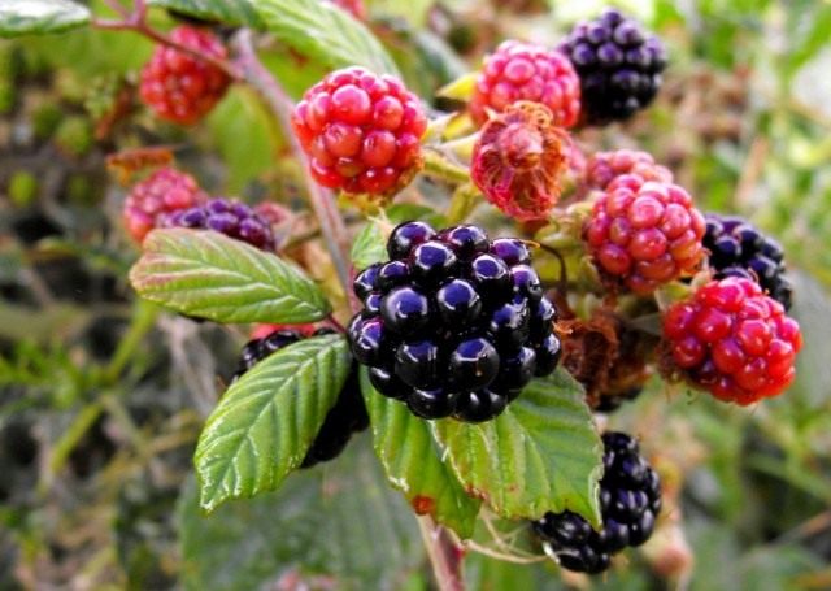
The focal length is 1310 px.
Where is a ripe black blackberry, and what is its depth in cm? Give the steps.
Pixel: (452, 321)
Opposite edges: (356, 279), (553, 368)
Size in pixels = sqrt((553 - 356)^2 + (368 - 279)^2) = 216 px
Actual size: about 2.0 cm
Depth = focal length * actual size / size in pixels = 1310 * 2.0 / 216 = 12.1 cm
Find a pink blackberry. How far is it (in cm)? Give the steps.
Pixel: (732, 340)
Opposite edges: (666, 311), (795, 369)
Size in pixels = sqrt((795 - 666)^2 + (369 - 311)^2) = 141 px
Actual size: about 1.5 cm
Depth = focal length * actual size / size in pixels = 1310 * 1.5 / 141 = 13.9 cm
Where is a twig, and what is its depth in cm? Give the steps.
Pixel: (313, 190)
Opposite edges: (240, 31), (349, 294)
Size in pixels = sqrt((349 - 240)^2 + (294 - 31)^2) = 285 px
Actual size: about 3.4 cm
Depth = focal length * actual size / size in pixels = 1310 * 3.4 / 285 = 15.6 cm
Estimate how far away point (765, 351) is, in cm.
14.1
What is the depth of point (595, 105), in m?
0.18
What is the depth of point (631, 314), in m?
0.15
